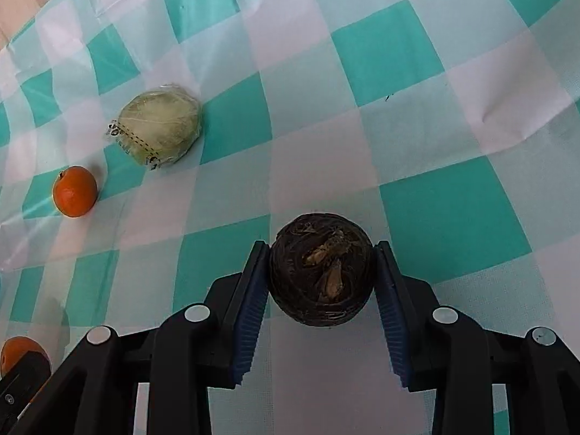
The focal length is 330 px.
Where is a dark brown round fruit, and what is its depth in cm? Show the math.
Position in the image: (320, 283)
Edges: (271, 269), (370, 269)
Span in pixels = 370 - 271 = 99 px
Real span: about 3.3 cm
Depth = focal length * real span / span in pixels = 330 * 3.3 / 99 = 11.0 cm
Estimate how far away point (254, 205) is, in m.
0.179
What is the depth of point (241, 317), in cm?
8.0
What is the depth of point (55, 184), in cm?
21.8
